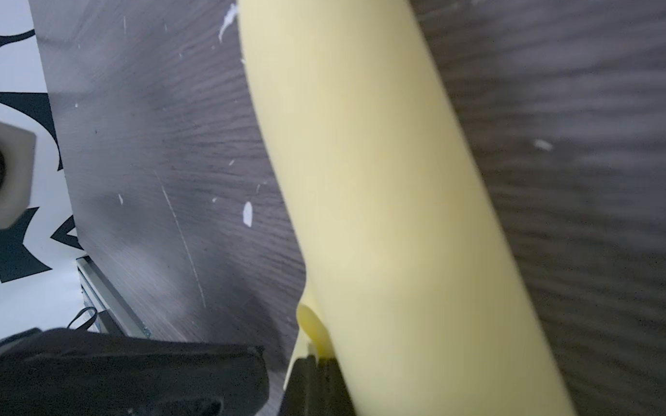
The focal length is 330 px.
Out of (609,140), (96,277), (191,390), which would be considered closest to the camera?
(609,140)

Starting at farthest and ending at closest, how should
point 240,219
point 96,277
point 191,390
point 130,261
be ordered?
point 96,277
point 130,261
point 240,219
point 191,390

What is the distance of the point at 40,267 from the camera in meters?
0.512

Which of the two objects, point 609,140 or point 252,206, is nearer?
point 609,140

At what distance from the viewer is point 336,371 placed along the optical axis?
88 millimetres

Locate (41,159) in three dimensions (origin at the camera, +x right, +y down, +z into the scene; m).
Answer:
(-0.461, -0.072, 0.499)

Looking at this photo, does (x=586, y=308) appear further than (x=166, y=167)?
No

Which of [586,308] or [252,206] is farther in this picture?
[252,206]

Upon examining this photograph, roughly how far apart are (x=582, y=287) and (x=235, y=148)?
0.101 m

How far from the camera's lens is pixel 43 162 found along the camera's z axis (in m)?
0.500

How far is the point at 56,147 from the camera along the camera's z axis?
0.508 m

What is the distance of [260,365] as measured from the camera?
0.112 metres

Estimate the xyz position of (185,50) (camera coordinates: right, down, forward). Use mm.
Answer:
(-59, -59, 126)

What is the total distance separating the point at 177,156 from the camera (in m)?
0.153

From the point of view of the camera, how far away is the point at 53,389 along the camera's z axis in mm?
84

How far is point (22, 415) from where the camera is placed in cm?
8.1

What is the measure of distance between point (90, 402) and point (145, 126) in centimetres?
13.2

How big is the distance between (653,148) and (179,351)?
0.118m

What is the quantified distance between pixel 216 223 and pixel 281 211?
48mm

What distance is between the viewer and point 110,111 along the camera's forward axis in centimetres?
22.4

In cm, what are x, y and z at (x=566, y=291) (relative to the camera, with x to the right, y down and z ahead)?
(3.6, 1.2, 5.2)

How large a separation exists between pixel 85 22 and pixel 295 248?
0.849ft

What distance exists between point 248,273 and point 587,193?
0.107m
